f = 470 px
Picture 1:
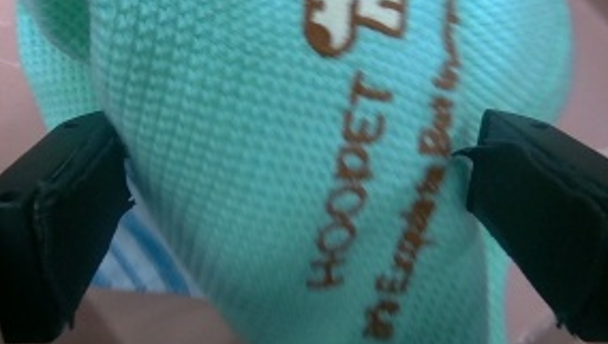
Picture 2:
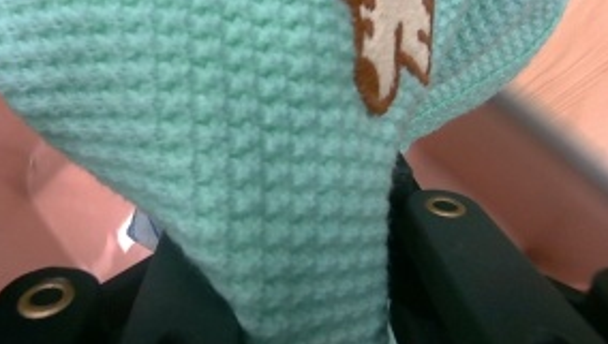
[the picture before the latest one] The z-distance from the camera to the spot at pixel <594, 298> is 7.3 cm.
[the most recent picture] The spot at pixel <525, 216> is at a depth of 23.6 cm.
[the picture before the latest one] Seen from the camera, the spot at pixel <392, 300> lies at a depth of 9.5 cm.
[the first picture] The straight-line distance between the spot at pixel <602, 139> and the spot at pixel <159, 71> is 13.0 cm.
